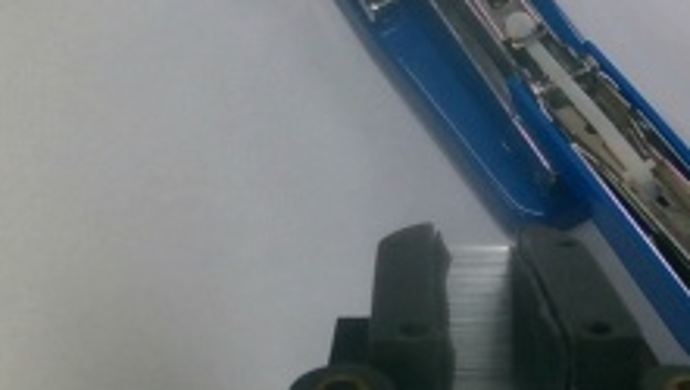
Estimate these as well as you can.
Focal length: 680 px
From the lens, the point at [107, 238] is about 203 millimeters away.
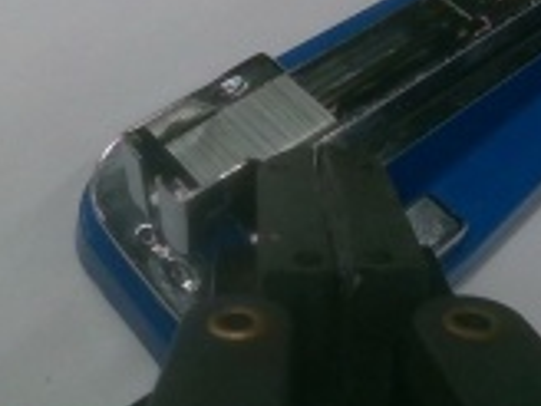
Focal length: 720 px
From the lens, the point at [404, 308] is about 76 millimeters away.
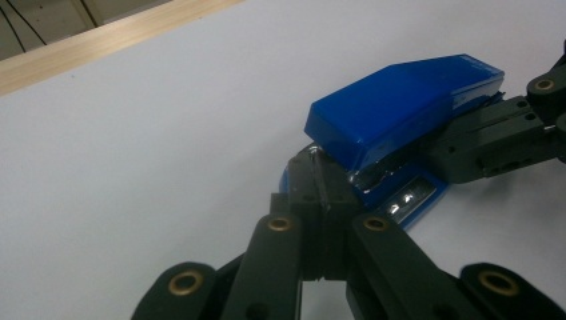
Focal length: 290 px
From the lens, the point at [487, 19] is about 238 millimeters away.
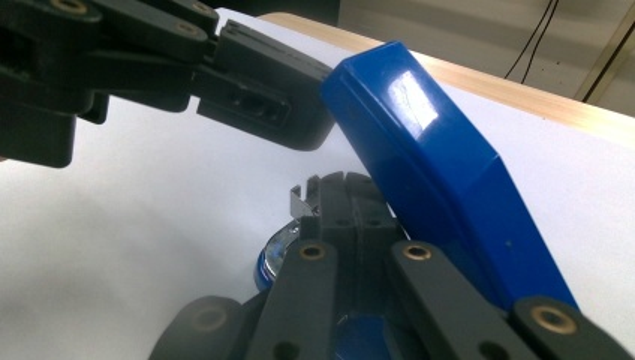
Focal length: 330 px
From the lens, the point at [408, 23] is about 1303 millimeters away.
